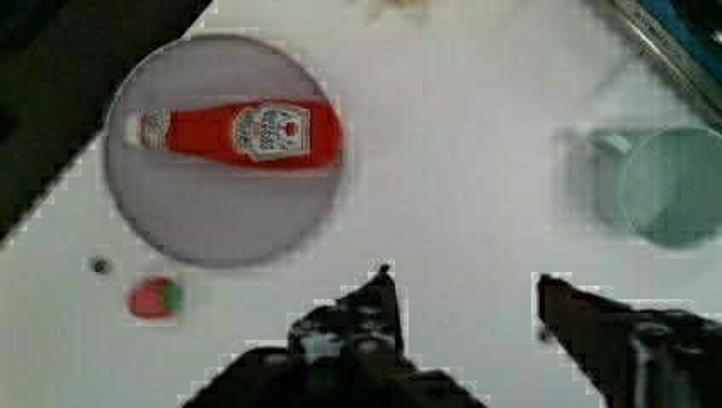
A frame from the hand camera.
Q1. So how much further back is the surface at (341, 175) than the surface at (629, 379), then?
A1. Around 44.7 centimetres deeper.

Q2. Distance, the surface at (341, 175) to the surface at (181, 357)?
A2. approx 26.1 centimetres

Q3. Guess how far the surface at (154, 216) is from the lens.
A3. It's roughly 56.2 centimetres from the lens.

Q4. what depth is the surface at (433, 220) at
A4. 57.1 centimetres or so.

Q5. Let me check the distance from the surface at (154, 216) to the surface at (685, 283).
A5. I get 57.7 centimetres.

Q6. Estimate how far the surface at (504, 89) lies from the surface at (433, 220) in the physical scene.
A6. 16.4 centimetres or so.

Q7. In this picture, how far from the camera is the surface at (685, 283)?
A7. Around 57.2 centimetres.

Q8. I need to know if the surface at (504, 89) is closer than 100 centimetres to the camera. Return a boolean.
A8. true

